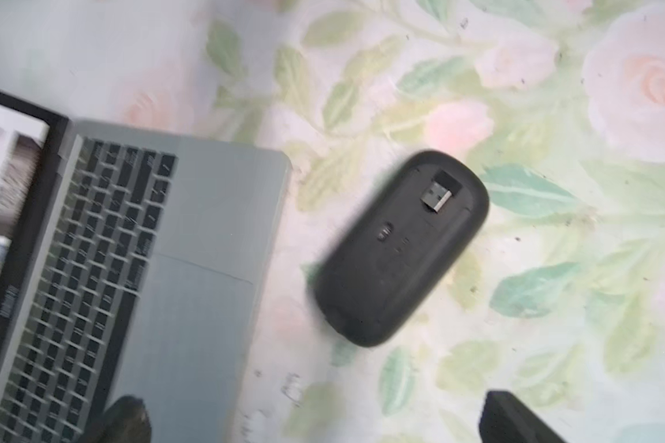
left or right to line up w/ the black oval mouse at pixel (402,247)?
right

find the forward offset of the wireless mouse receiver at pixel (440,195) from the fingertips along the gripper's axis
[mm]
about 123mm

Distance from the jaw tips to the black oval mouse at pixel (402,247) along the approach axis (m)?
about 0.112m

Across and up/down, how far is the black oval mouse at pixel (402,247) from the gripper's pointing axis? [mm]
right 48mm; down 39mm

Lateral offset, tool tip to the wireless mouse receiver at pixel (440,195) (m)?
right 0.069m

